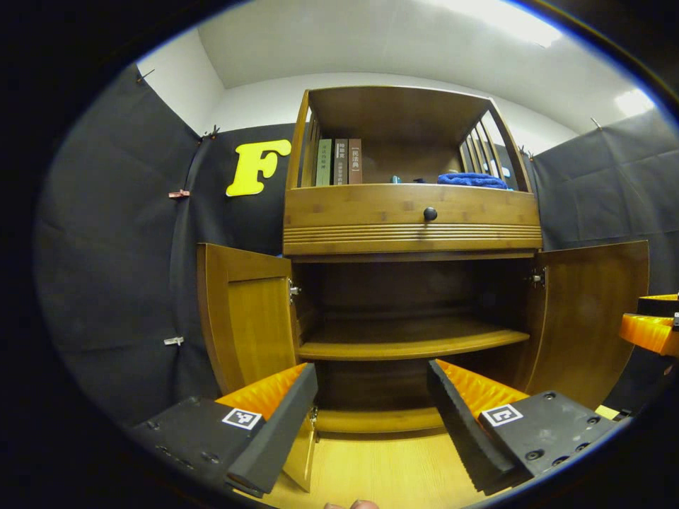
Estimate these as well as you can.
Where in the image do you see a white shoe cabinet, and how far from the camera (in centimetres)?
There isn't a white shoe cabinet in this view.
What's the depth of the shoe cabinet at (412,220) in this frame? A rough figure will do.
15cm.
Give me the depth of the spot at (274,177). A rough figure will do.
31cm.
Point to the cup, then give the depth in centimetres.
No cup in view, so I can't say.
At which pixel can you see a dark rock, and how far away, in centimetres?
I can't answer that: there isn't a dark rock in the photo.
